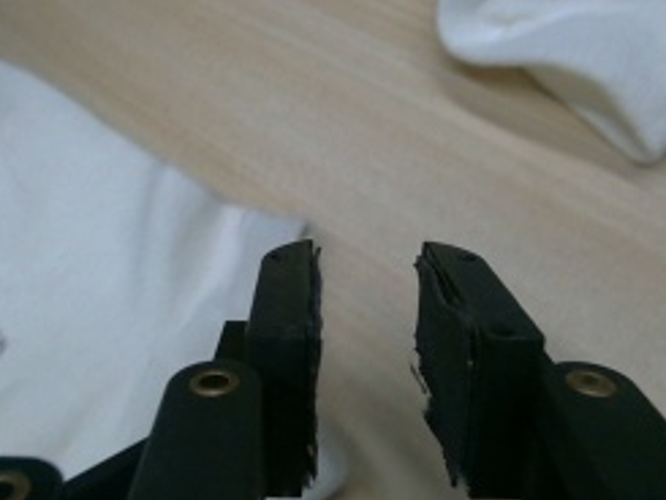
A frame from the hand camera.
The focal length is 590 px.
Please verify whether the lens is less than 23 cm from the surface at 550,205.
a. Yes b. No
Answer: a
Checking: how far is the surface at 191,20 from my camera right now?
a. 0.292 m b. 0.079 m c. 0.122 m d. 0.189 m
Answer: d
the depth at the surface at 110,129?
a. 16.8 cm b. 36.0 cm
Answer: a
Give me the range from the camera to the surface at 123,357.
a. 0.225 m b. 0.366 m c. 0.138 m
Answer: c
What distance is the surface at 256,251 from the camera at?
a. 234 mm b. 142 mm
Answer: b
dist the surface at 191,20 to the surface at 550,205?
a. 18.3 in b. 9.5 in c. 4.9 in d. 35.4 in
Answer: c
